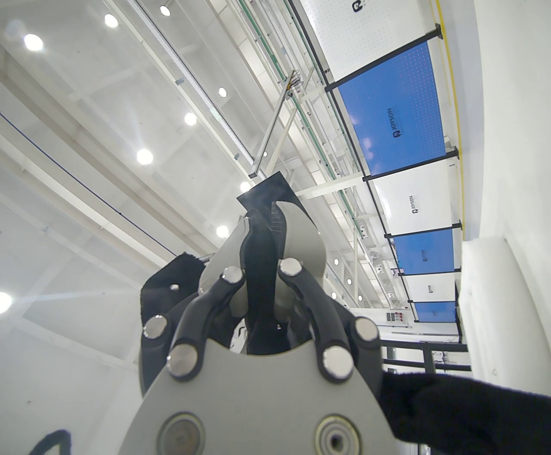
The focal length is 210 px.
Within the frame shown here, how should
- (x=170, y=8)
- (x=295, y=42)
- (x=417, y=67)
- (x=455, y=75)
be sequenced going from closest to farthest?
(x=455, y=75)
(x=417, y=67)
(x=170, y=8)
(x=295, y=42)

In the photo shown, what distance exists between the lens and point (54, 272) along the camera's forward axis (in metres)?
2.43

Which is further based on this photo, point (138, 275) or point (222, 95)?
point (222, 95)

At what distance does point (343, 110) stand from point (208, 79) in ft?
9.37

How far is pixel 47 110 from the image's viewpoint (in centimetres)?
219.2

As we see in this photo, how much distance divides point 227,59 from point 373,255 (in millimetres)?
6177

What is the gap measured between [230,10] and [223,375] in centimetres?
560.0

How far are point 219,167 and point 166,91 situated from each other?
1.49m

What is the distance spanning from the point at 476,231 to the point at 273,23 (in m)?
4.98

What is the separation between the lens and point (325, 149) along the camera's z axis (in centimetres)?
486.4

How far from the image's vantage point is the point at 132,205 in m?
2.95

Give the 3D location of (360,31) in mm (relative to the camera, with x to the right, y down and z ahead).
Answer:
(997, -1957, 1958)

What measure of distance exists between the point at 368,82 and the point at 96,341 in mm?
4658

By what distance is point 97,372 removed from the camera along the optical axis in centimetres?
257.0

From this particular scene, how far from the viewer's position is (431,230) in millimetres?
3399

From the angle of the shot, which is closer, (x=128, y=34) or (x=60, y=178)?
(x=60, y=178)

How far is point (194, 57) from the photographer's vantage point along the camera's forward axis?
3.75 meters

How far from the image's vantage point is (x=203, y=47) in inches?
151.93

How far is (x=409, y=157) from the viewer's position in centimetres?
274.6

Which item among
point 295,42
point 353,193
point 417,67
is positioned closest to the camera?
point 417,67

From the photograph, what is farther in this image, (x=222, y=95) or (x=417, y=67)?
(x=222, y=95)

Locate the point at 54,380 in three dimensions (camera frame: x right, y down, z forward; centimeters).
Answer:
(-245.7, 185.7, 223.6)

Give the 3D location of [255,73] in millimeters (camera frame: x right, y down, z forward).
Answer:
(-181, -3228, 4375)
